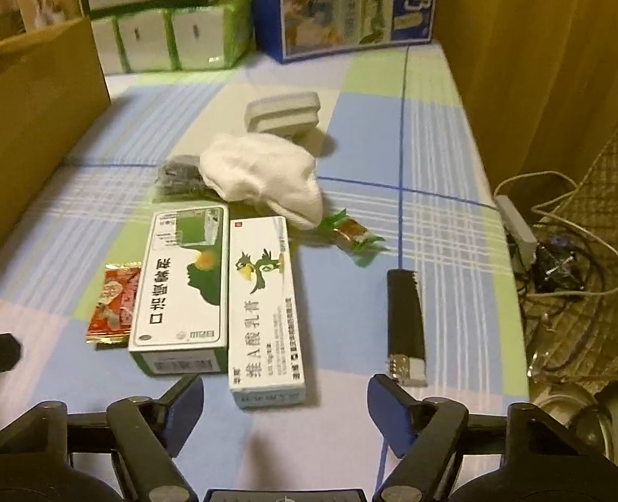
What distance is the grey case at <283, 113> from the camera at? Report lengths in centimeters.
32.8 centimeters
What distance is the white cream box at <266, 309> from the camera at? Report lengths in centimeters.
22.4 centimeters
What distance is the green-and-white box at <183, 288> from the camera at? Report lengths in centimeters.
22.8 centimeters
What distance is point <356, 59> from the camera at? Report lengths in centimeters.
52.9 centimeters
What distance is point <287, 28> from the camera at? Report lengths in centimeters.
47.1 centimeters
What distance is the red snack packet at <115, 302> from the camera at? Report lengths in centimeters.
23.7 centimeters
